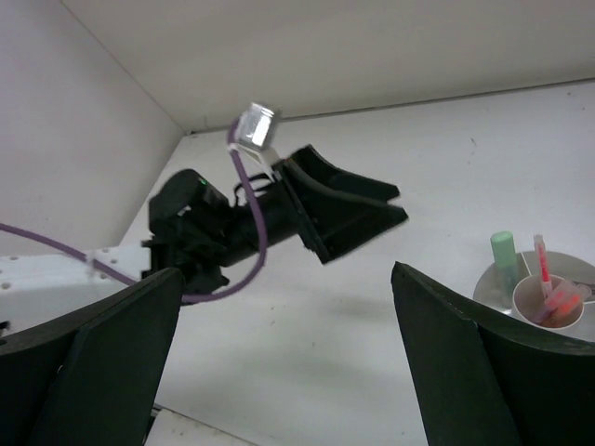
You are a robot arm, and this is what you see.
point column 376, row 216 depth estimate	0.324 m
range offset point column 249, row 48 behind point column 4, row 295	0.498 m
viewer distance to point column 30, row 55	0.816 m
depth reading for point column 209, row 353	0.658 m
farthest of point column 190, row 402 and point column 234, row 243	point column 190, row 402
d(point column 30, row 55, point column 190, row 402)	0.826 m
